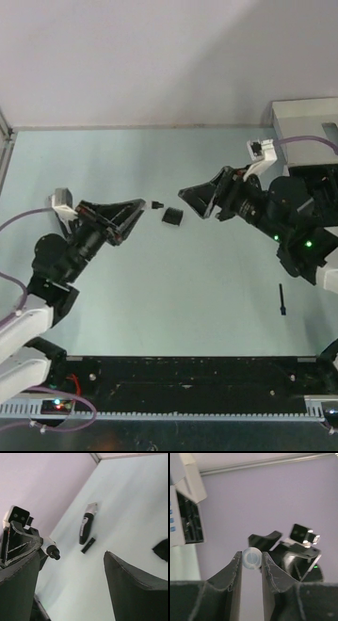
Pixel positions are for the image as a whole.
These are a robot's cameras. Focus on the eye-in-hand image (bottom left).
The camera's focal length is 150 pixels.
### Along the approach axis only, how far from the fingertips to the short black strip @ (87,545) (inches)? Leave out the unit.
9.3

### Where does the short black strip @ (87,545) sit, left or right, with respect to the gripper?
right

